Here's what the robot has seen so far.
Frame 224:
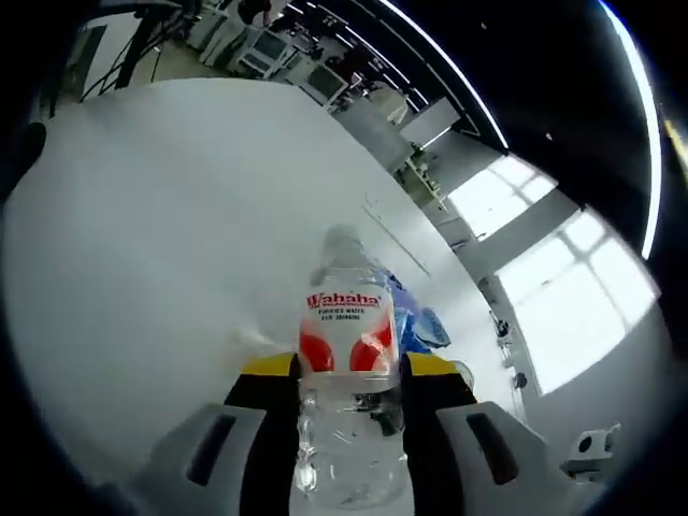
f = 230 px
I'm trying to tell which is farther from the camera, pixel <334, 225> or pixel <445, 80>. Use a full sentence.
Of pixel <334, 225> and pixel <445, 80>, the one farther from the camera is pixel <445, 80>.

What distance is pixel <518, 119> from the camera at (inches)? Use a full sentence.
Looking through the camera, pixel <518, 119> is about 101.4 inches away.

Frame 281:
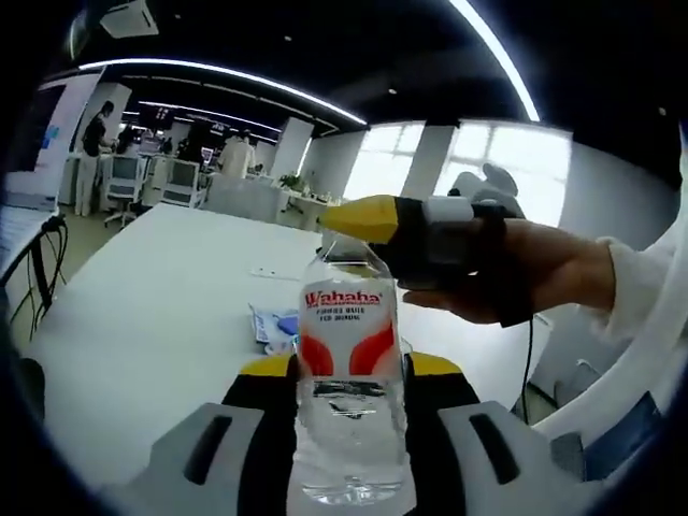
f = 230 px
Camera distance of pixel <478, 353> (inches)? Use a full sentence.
Pixel <478, 353> appears at a camera distance of 19.9 inches.

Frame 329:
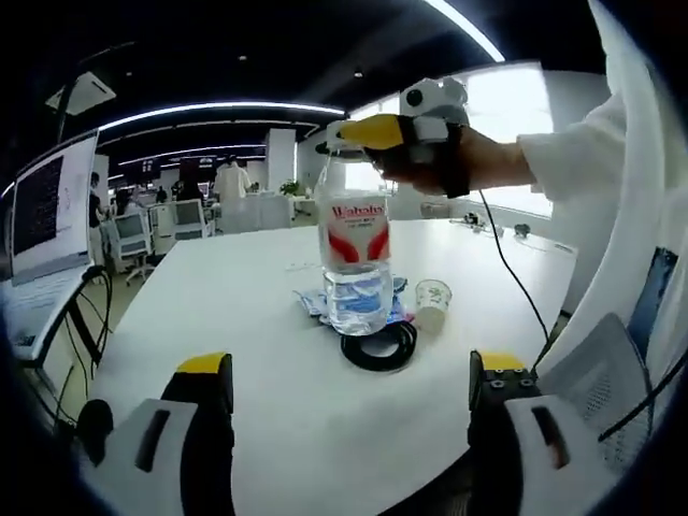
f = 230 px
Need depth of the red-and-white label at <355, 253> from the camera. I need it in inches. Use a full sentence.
From where the picture was taken, the red-and-white label at <355, 253> is about 6.3 inches away.

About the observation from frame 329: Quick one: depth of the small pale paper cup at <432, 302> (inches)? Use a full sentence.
From where the picture was taken, the small pale paper cup at <432, 302> is about 13.8 inches away.

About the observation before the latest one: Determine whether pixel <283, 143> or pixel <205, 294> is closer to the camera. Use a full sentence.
Of pixel <283, 143> and pixel <205, 294>, the camera is closer to pixel <205, 294>.

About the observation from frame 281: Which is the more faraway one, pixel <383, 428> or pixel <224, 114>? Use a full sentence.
Of pixel <383, 428> and pixel <224, 114>, the more distant from the viewpoint is pixel <224, 114>.

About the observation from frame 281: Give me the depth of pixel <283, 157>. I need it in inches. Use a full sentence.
Pixel <283, 157> appears at a camera distance of 212.1 inches.

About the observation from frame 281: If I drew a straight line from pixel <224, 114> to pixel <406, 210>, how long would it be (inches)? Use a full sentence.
Taking depth into account, pixel <224, 114> and pixel <406, 210> are 270.0 inches apart.

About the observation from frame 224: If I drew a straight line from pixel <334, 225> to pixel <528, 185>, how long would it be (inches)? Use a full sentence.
Pixel <528, 185> lies at a distance from pixel <334, 225> of about 162.1 inches.

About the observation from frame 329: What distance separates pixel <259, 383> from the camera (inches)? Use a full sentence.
Relative to the camera, pixel <259, 383> sits at a depth of 9.4 inches.

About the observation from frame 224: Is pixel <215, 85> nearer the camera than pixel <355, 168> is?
Yes.

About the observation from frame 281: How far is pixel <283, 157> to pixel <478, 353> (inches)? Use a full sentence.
Between pixel <283, 157> and pixel <478, 353>, the distance is 237.4 inches.

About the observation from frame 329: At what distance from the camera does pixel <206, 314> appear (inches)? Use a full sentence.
The image puts pixel <206, 314> at a depth of 14.6 inches.

